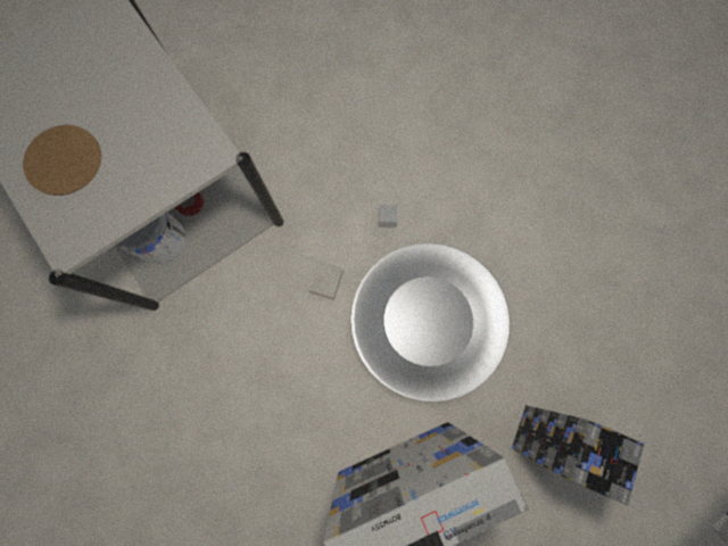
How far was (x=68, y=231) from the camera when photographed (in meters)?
0.521

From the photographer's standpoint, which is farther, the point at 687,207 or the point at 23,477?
the point at 687,207

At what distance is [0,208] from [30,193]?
354 millimetres

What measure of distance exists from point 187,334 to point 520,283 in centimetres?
58.7

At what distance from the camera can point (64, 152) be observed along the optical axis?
0.538 meters

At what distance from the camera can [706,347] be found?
0.740 m

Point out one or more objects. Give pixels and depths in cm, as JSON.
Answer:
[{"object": "cube", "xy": [388, 215], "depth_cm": 75.2}, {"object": "block", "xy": [327, 280], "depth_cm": 72.7}, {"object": "box", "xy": [423, 493], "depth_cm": 43.0}]

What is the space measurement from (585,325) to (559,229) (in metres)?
0.178

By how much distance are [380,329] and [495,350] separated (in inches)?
7.66

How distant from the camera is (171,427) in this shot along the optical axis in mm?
705

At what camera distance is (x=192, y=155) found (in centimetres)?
54.3

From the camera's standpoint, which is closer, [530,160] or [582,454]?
[582,454]

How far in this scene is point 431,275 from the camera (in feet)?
2.486

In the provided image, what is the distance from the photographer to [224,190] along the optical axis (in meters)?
0.784

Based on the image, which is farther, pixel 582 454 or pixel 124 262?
pixel 124 262

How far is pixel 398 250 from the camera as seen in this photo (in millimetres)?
747

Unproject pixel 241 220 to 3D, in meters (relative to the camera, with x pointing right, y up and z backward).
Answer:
(-0.219, 0.095, -0.772)

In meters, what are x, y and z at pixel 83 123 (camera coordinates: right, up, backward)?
(-0.359, 0.192, -0.552)
